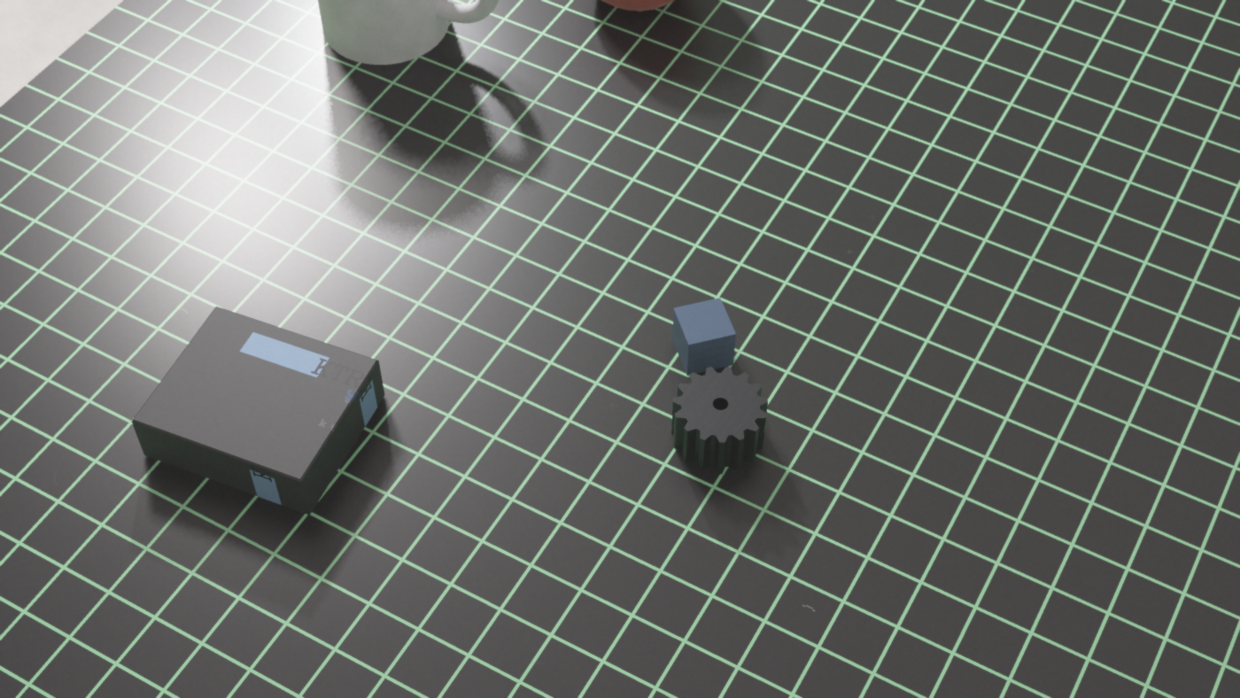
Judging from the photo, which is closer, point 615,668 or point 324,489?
point 615,668

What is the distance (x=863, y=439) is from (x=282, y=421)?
0.830ft

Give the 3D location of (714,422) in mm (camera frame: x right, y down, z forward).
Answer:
(40, 31, 721)

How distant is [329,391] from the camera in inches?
28.63

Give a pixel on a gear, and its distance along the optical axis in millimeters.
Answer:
(719, 420), 722 millimeters

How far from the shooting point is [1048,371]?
2.522ft

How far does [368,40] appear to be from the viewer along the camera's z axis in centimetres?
88.6

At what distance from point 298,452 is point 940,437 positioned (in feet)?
0.92

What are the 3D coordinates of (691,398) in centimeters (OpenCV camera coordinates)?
(3.1, 2.1, 72.9)

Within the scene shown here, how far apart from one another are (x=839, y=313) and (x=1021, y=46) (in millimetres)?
220

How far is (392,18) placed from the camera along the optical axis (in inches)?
34.47

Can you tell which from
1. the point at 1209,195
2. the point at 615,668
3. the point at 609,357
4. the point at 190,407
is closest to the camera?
the point at 615,668

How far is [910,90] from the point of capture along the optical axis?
88.6 cm

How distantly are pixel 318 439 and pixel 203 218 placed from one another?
174mm

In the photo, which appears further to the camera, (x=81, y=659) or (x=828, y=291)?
(x=828, y=291)

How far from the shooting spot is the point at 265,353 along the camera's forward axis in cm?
74.0

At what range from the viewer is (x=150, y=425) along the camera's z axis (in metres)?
0.72

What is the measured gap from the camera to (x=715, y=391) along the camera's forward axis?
732 mm
